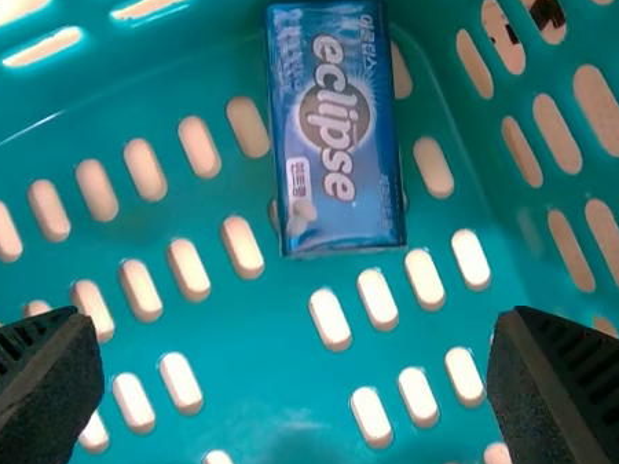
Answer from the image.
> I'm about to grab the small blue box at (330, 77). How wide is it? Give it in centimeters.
3.7 centimeters.
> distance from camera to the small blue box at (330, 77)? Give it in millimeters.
165 millimeters.
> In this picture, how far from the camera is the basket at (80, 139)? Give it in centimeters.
18.4 centimeters.
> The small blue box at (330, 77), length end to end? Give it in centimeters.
7.7 centimeters.
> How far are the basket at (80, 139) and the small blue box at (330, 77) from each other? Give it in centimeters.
9.0 centimeters.
